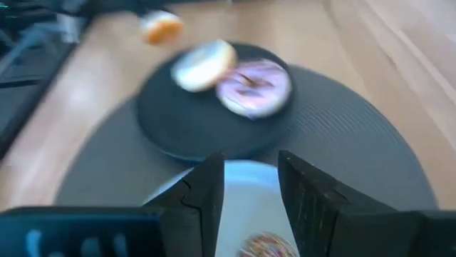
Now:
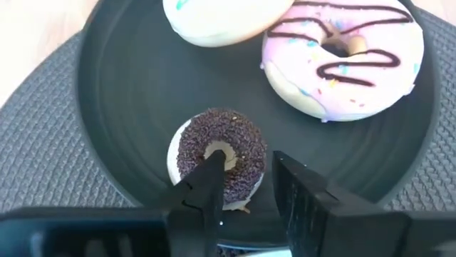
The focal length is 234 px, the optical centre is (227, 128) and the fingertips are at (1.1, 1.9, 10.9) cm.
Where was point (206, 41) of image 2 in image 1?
[193, 88]
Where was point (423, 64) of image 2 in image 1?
[292, 89]
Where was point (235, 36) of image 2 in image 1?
[205, 84]
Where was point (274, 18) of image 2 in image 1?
[222, 74]
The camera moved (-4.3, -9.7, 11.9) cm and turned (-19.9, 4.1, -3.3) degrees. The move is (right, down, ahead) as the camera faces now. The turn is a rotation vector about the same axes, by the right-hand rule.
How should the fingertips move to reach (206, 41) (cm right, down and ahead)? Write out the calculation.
In image 1: (193, 88)
Lens distortion: small
With the camera's turn undone = (193, 88) rotated by (19.9, -4.1, 3.3) degrees = (175, -9)
Shift in y = -9 − 41 = -50 px
Pixels from centre = -9 − 128 = -137 px
Depth = (focal length × move down − pixels from centre × move ahead) / shift = (234 × (-9.7) − (-137) × 11.9) / (-50) = (-2269.8 − (-1630.3)) / (-50) = -639.5 / (-50) = 12.8 cm
Right of the camera = (x − centre x) × depth / focal length = (206 − 227) × 12.8 / 234 = -1.1 cm
Down from the camera = (y − centre y) × depth / focal length = (41 − 128) × 12.8 / 234 = -4.8 cm
Offset = (right, down, depth) − fingertips = (-1.1, -4.8, 12.8) − (1.1, 1.9, 10.9) = (-2.2, -6.7, 1.9) cm
Is that point where the fingertips would close? no
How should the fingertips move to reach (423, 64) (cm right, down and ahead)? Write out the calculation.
In image 1: (292, 89)
Lens distortion: small
With the camera's turn undone = (292, 89) rotated by (19.9, -4.1, 3.3) degrees = (286, 2)
Shift in x = 286 − 423 = -137 px
Pixels from centre = 286 − 227 = 59 px
Depth = (focal length × move right − pixels from centre × move ahead) / shift = (234 × (-4.3) − 59 × 11.9) / (-137) = (-1006.2 − 702.1) / (-137) = -1708.3 / (-137) = 12.5 cm
Right of the camera ≈ 10.6 cm
Down from the camera ≈ -3.5 cm
Offset = (right, down, depth) − fingertips = (10.6, -3.5, 12.5) − (1.1, 1.9, 10.9) = (9.5, -5.4, 1.6) cm
Is that point where the fingertips would close? no
